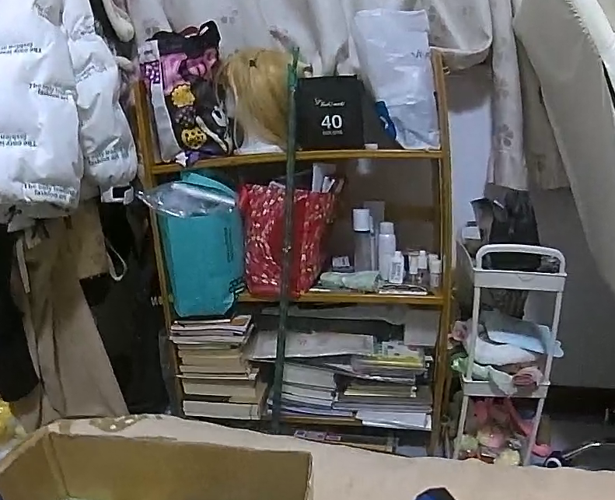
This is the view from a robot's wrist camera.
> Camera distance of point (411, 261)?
115.0 centimeters.
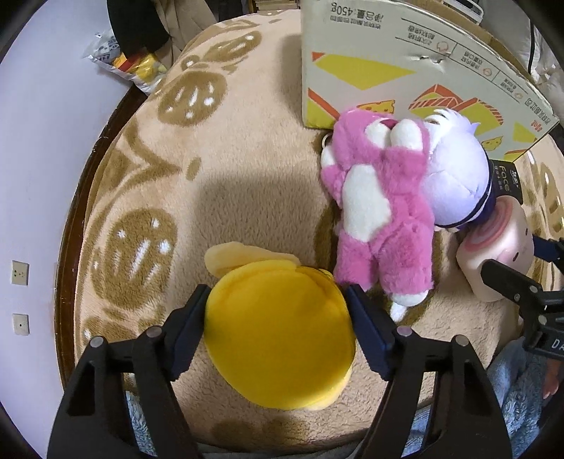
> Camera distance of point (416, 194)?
9.1 centimeters.
